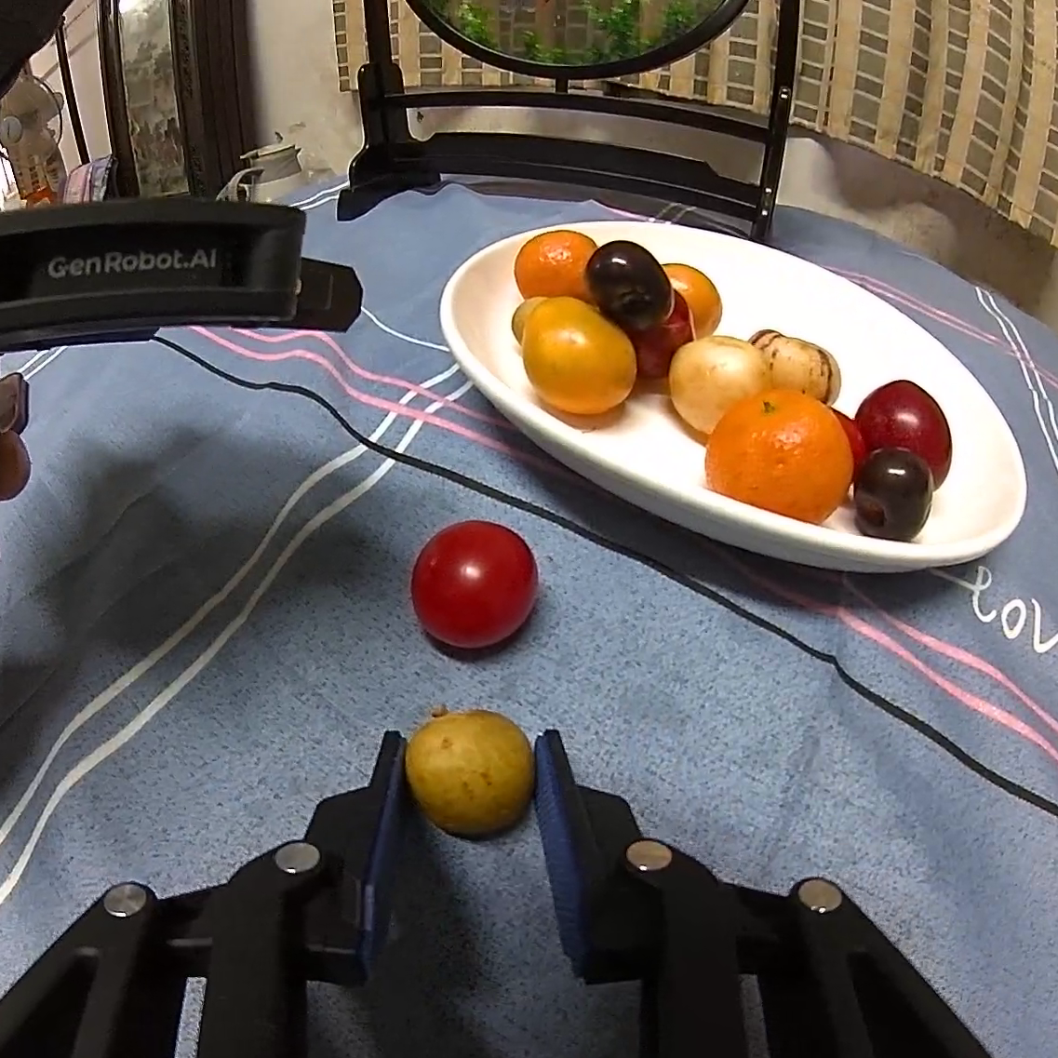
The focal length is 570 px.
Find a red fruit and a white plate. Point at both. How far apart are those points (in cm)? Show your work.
Red fruit: at (477, 569), depth ≈ 13.2 cm
White plate: at (886, 342), depth ≈ 21.5 cm
Difference in the image plane ≈ 24.8 cm
Depth difference = 21.5 - 13.2 = 8.3 cm
Straight-line distance = √(difference in the image plane² + depth difference²) = √(24.8² + 8.3²) = 26.2 cm
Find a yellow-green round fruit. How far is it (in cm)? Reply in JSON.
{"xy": [467, 762], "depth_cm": 10.7}
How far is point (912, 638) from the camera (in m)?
0.14
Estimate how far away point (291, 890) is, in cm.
7.0
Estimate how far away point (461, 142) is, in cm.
38.1
